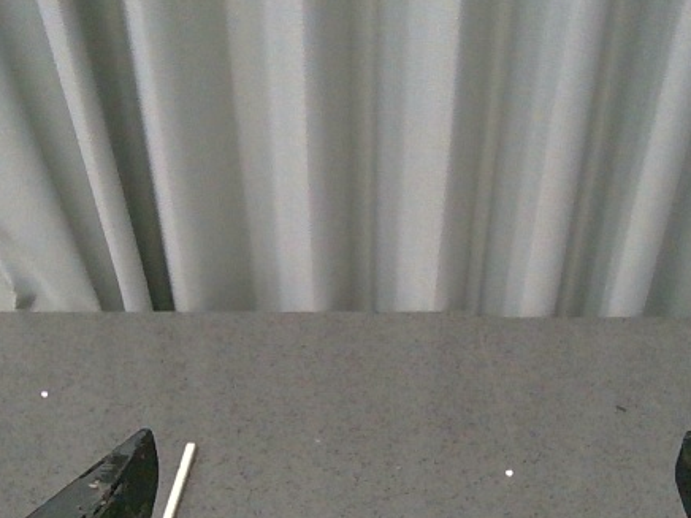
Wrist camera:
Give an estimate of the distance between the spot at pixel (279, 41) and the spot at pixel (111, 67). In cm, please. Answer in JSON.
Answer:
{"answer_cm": 16.1}
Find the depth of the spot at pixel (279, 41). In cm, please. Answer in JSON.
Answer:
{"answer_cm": 58.2}
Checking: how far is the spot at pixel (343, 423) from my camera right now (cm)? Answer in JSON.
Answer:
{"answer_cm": 52.5}
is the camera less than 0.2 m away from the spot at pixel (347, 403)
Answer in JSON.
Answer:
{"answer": false}
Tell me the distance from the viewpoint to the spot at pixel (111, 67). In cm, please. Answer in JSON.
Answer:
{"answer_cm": 60.2}
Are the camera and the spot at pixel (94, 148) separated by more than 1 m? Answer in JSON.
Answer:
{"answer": false}
